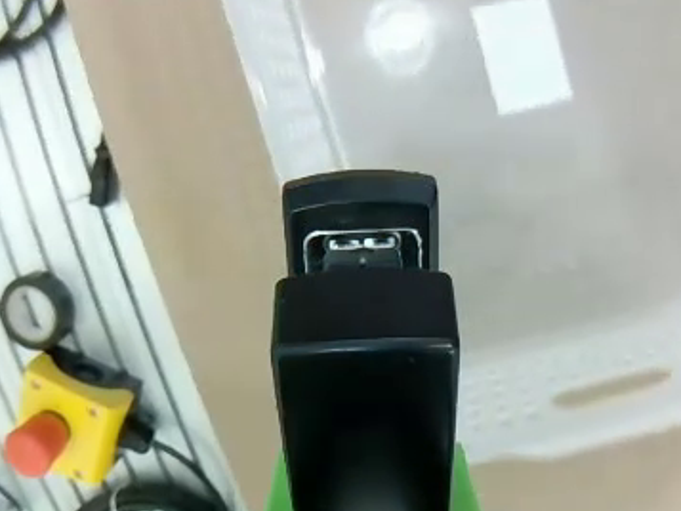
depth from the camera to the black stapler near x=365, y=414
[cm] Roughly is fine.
Looking through the camera, the black stapler near x=365, y=414 is about 10 cm away.
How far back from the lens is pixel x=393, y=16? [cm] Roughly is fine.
Seen from the camera, pixel x=393, y=16 lies at a depth of 30 cm.
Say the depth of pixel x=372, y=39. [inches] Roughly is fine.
From the lens, pixel x=372, y=39 is about 12 in away.
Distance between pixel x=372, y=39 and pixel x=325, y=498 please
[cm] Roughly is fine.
The distance separating pixel x=372, y=39 and pixel x=325, y=498 is roughly 24 cm.
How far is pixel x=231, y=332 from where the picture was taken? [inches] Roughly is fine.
Along the camera's viewing axis, pixel x=231, y=332 is 14 in out.
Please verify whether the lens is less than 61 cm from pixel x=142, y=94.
yes
